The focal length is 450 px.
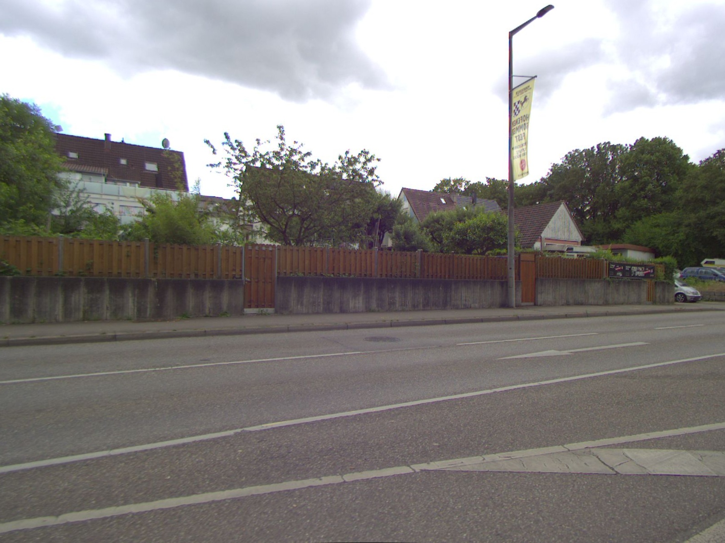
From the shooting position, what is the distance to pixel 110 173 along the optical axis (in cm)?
3980

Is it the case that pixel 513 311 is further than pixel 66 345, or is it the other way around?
pixel 513 311

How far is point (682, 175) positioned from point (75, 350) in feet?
216

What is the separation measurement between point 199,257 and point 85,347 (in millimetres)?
4984

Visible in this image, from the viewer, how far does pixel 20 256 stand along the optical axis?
10.7 m

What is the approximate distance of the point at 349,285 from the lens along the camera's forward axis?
48.8ft

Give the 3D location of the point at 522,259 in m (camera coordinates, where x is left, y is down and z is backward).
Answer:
(-7.01, -0.48, -19.37)

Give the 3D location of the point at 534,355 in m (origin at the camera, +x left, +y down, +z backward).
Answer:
(-3.13, 1.47, -8.05)

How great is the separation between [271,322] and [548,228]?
131 feet

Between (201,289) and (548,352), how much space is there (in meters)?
9.05

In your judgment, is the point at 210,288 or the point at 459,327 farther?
the point at 210,288

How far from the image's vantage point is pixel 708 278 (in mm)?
30802

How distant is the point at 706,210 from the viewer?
49147 mm

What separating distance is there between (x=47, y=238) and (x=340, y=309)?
8.12m

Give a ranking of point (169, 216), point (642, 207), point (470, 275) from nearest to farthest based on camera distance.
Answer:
point (169, 216) → point (470, 275) → point (642, 207)

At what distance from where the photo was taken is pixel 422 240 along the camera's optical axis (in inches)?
850

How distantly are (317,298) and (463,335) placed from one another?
5588 mm

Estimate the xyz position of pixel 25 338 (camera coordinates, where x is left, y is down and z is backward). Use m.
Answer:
(6.14, 1.18, -8.23)

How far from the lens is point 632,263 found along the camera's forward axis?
23922 millimetres

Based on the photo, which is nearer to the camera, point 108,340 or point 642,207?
point 108,340

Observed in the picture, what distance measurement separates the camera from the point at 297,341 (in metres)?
9.00

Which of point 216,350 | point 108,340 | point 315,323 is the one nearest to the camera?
point 216,350

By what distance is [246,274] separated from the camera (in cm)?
1331
